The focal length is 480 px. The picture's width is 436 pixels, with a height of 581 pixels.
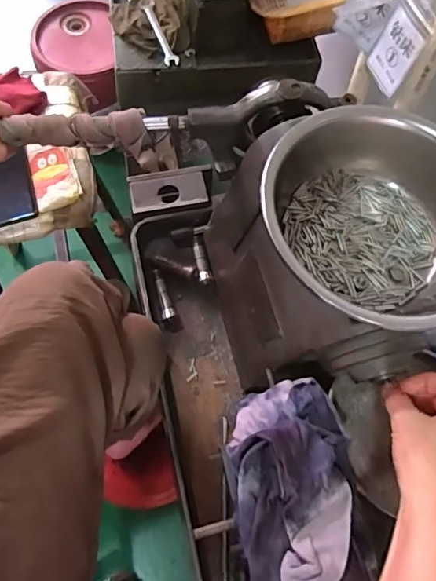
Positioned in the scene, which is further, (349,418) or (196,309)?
(196,309)

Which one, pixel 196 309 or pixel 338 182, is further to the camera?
pixel 196 309

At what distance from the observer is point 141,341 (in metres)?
0.535

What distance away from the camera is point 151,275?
2.189 feet

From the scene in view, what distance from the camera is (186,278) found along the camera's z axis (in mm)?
674

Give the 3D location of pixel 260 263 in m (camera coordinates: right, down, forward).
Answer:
(0.043, -0.030, 0.492)

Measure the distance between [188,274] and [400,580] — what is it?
435 millimetres

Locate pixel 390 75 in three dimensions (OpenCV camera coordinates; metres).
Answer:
(0.206, -0.258, 0.554)

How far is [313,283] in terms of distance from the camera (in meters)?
0.337

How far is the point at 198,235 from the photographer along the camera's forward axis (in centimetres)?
69.7

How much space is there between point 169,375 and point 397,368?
12.47 inches

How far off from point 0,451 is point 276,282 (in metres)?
0.278

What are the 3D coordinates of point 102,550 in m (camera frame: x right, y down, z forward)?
(-0.269, 0.589, 1.164)

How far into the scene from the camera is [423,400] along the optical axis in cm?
41.1

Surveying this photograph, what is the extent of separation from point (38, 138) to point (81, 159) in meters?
0.247

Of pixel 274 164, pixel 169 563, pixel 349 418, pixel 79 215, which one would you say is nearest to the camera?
pixel 274 164

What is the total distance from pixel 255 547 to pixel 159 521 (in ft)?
2.980

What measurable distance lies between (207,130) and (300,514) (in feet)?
1.195

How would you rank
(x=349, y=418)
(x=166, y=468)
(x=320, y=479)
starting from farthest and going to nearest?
(x=166, y=468), (x=349, y=418), (x=320, y=479)

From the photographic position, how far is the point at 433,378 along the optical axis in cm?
40.4

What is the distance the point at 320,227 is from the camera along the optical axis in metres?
0.406

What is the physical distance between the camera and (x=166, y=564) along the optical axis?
3.859 feet

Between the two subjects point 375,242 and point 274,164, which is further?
point 375,242
